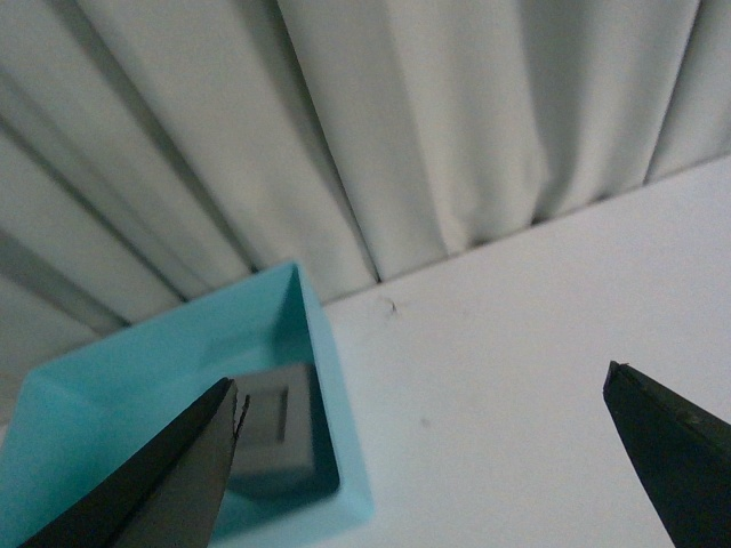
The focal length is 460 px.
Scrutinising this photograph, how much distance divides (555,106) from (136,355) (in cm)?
49.3

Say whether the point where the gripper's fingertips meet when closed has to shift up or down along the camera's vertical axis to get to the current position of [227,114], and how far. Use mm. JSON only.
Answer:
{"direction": "up", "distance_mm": 144}

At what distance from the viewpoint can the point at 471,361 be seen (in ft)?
1.47

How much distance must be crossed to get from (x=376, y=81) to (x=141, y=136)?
17.8 cm

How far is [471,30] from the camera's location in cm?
33.8

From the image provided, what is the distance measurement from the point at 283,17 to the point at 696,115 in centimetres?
40.6

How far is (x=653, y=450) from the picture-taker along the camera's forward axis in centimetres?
8.4

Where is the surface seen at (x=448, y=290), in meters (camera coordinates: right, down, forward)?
(0.091, 0.012, 0.505)

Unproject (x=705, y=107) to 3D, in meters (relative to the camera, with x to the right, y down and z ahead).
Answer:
(0.327, -0.166, 0.435)

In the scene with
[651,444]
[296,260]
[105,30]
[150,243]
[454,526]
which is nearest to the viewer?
[651,444]

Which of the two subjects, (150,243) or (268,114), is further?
(150,243)

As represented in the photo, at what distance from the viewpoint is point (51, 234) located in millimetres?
374

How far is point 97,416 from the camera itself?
52.8cm

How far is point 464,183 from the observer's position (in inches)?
17.90

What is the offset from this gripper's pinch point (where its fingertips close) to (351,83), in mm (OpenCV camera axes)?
(-19, -163, 225)

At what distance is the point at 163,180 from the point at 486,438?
34.8cm

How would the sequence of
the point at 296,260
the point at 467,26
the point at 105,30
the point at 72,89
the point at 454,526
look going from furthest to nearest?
the point at 296,260, the point at 454,526, the point at 467,26, the point at 72,89, the point at 105,30

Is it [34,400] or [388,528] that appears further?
[34,400]

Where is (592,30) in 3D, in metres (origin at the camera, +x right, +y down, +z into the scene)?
(0.176, -0.195, 0.352)

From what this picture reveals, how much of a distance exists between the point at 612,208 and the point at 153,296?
0.51 meters

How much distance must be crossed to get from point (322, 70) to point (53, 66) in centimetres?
16.8

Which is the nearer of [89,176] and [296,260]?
[89,176]

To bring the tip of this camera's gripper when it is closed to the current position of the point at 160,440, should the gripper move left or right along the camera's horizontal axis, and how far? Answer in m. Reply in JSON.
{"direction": "left", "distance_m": 0.043}

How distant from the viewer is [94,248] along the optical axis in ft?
1.32

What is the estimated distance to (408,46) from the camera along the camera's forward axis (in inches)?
12.50

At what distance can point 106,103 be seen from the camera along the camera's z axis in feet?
1.01

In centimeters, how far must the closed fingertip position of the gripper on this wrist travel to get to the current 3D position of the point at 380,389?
36.7
